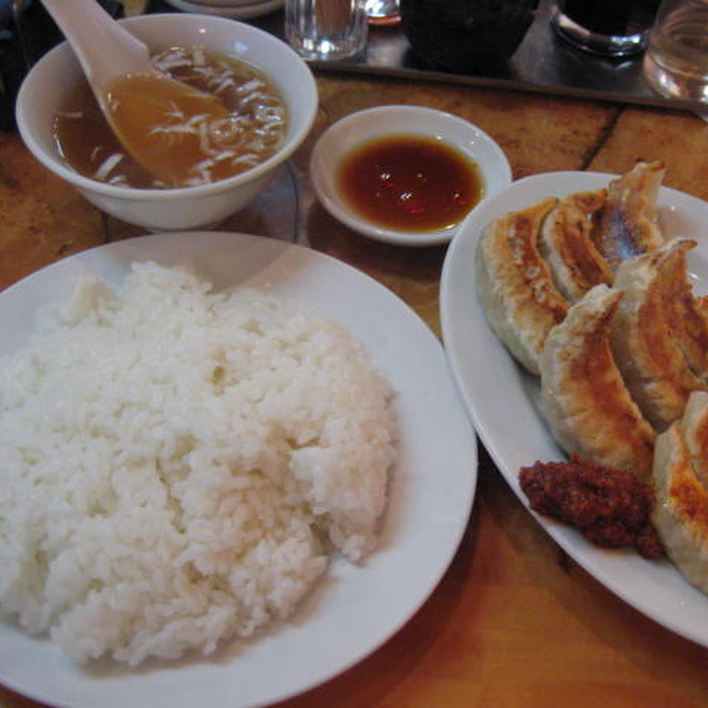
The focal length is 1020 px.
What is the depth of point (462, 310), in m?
0.444
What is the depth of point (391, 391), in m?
0.436
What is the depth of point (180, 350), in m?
0.418
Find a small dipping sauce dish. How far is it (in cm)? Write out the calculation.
Position in the image: (406, 173)
Endpoints: (310, 173), (511, 173)
Size in pixels = 511 - 310 = 201 px
Physical size: about 10.5 cm
Distance = focal length * physical size / size in pixels = 1020 * 10.5 / 201 = 53.3 cm
